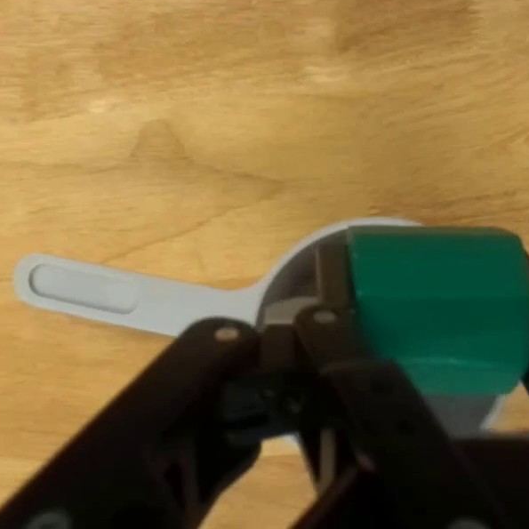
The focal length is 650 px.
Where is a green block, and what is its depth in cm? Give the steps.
Pixel: (443, 281)
Edges: (440, 228), (440, 394)
Span in pixels = 394 - 228 = 166 px
Real span ≈ 4.0 cm
Depth = focal length * real span / span in pixels = 650 * 4.0 / 166 = 15.7 cm
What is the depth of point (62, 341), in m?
0.284
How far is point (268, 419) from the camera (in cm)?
11.9
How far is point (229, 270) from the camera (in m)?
0.276
